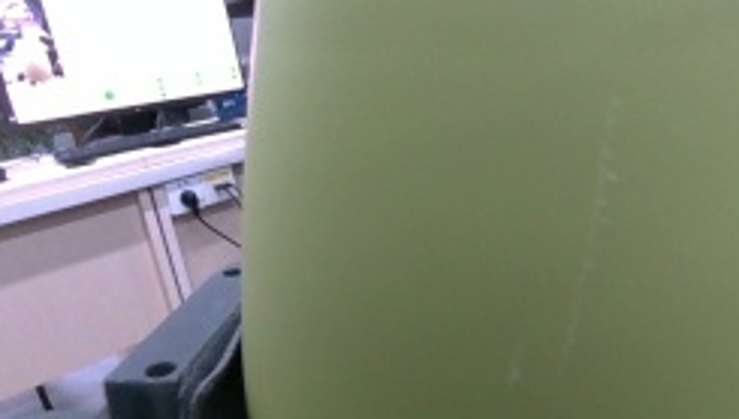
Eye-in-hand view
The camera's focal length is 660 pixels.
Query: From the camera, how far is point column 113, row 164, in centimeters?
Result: 160.9 centimeters from the camera.
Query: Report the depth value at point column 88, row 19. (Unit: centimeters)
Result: Around 184.4 centimeters.
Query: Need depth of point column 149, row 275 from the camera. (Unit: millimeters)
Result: Its depth is about 1645 millimeters.
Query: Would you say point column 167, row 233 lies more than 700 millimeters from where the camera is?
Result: Yes.
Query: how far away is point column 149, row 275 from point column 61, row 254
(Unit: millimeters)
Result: Straight line: 196 millimeters.
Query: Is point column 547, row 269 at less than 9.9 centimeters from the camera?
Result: Yes.
